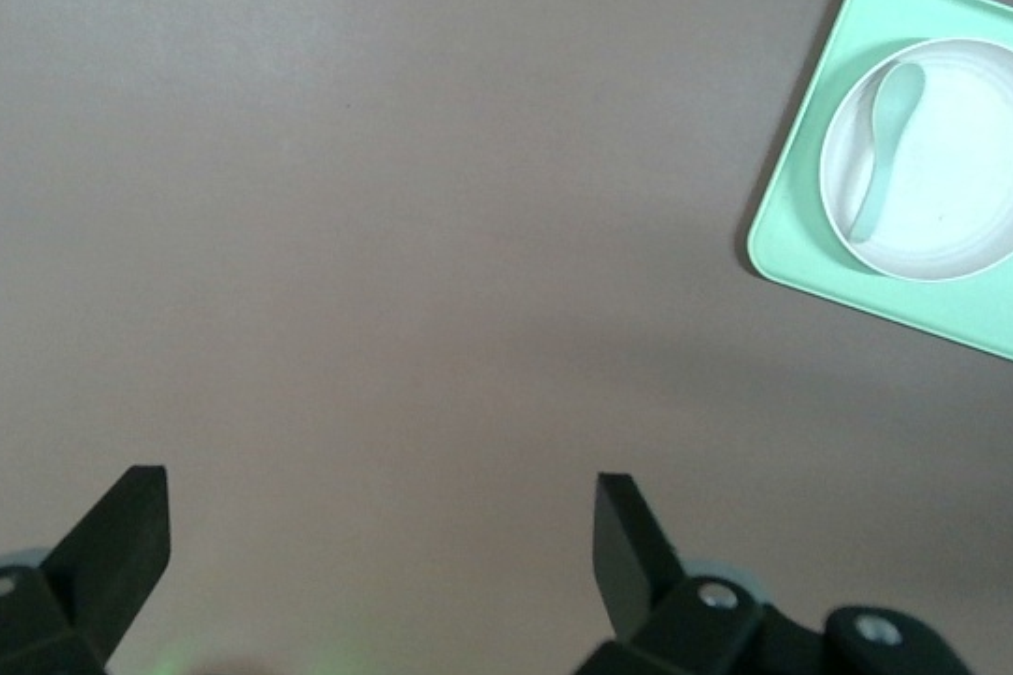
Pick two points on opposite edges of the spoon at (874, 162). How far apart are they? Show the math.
Physical span ≈ 14.9 cm
Opposite edges: (848, 239), (909, 62)
Span in the image = √((909 - 848)² + (239 - 62)²) = 187 px
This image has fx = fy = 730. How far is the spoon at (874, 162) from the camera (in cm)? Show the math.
Depth = focal length · physical span / span in the image = 730 · 14.9 / 187 = 58.2 cm
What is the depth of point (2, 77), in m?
0.611
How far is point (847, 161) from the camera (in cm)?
59.7
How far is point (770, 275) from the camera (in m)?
0.618
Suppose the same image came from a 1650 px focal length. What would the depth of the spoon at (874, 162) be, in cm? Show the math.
Depth = focal length · physical span / span in the image = 1650 · 14.9 / 187 = 131.5 cm
